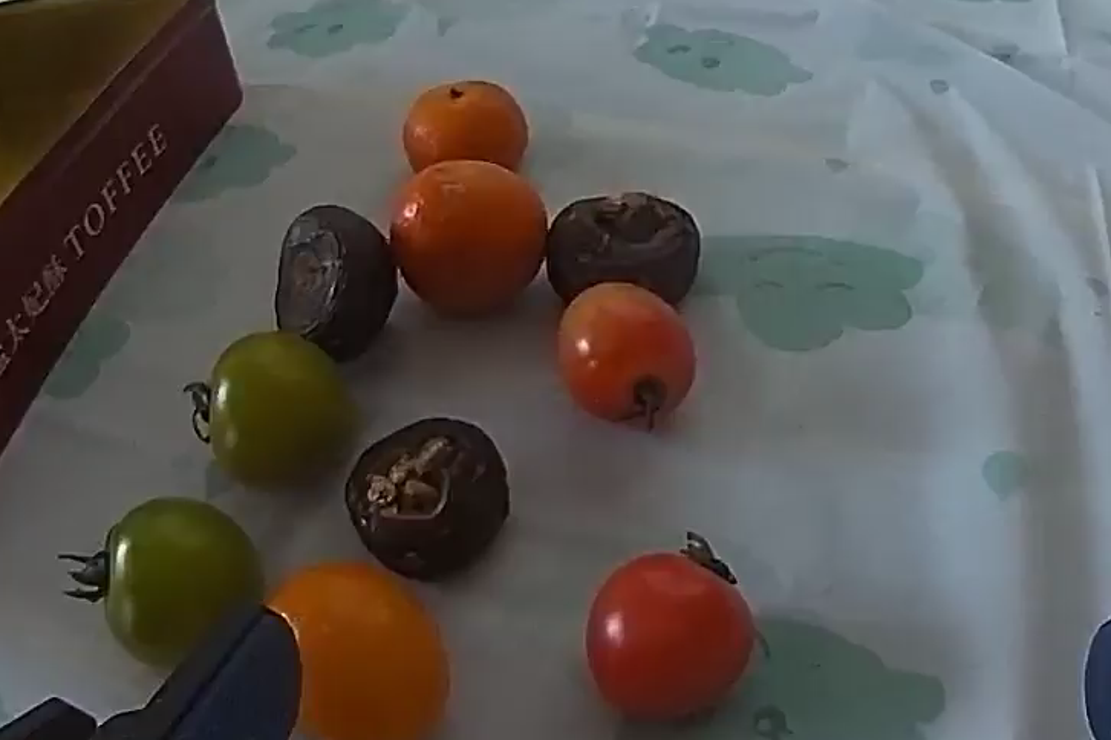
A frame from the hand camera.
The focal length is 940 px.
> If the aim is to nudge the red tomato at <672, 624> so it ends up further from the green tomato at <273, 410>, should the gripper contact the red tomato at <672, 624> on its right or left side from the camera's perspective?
left
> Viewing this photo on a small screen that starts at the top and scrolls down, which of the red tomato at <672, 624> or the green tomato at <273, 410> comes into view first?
the green tomato
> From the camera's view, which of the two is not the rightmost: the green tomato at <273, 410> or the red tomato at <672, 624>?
the green tomato
